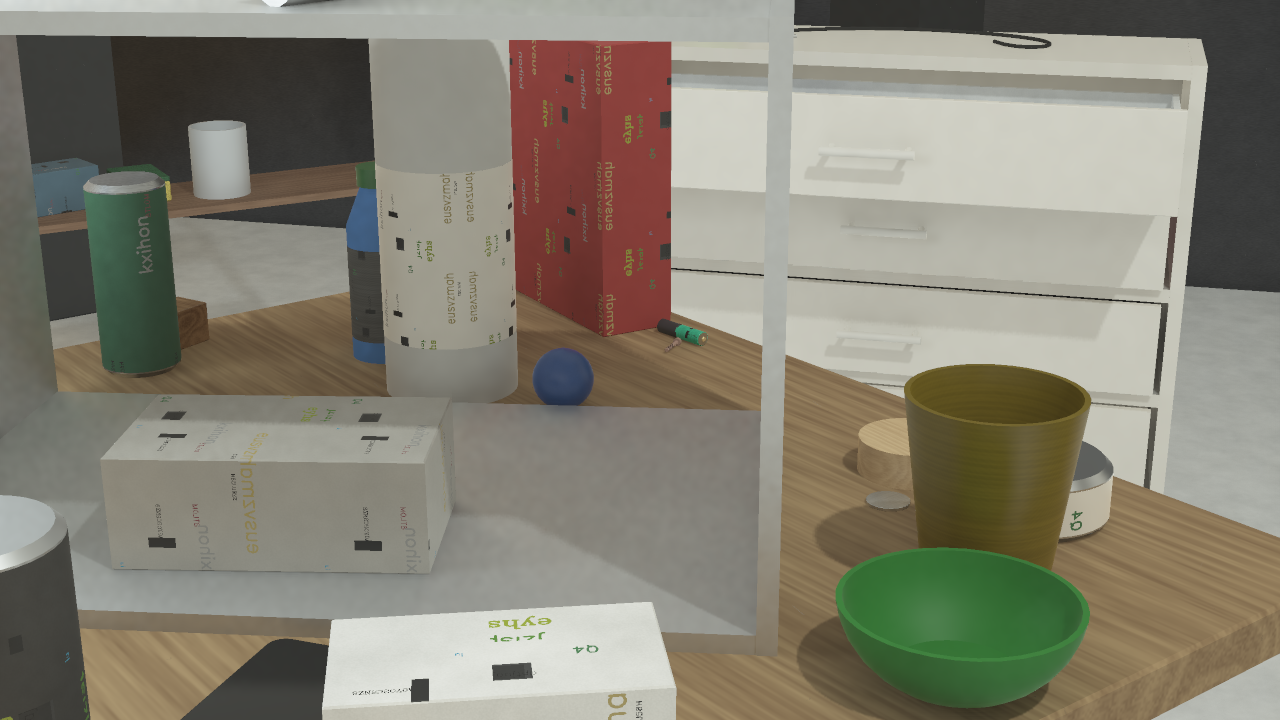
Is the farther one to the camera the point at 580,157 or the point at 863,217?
the point at 863,217

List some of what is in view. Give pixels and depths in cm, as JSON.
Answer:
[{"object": "ball", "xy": [563, 377], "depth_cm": 108.5}, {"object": "cup", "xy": [993, 463], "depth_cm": 80.5}]

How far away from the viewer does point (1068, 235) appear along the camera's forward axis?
2.148m

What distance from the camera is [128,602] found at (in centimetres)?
82.6

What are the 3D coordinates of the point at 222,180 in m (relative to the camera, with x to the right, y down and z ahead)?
(-0.543, -0.233, 2.222)

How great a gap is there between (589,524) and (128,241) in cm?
41.8

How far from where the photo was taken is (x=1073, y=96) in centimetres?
214.2

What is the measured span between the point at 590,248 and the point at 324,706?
679 mm

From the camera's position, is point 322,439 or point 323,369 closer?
point 322,439

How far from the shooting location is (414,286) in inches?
42.82

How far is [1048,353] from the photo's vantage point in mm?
2202

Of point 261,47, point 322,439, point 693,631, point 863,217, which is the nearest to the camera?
point 693,631

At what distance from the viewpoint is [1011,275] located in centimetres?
218.3

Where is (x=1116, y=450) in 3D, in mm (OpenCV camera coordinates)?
(619, 117, 2218)

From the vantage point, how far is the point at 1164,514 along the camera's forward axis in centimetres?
94.7

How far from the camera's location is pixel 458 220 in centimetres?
107.2

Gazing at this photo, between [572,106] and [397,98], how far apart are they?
8.18 inches

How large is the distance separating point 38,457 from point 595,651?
0.499 metres
